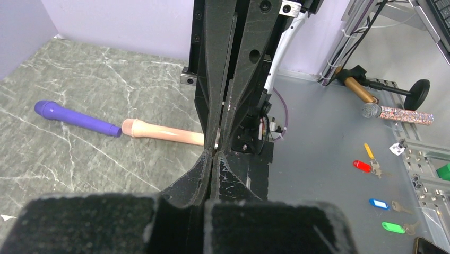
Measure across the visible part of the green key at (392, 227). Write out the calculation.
Actual span ≈ 5.1 cm
Edge pixels: (382, 225), (404, 230)
Span in pixels = sqrt((404 - 382)^2 + (230 - 225)^2) = 23 px
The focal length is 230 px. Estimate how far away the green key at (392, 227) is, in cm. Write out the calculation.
Distance = focal length * actual span / span in pixels = 230 * 5.1 / 23 = 51.0 cm
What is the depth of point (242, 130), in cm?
63.4
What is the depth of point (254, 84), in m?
0.186
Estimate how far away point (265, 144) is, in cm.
62.9
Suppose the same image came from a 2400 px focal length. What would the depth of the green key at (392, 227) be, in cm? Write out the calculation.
Distance = focal length * actual span / span in pixels = 2400 * 5.1 / 23 = 532.2 cm
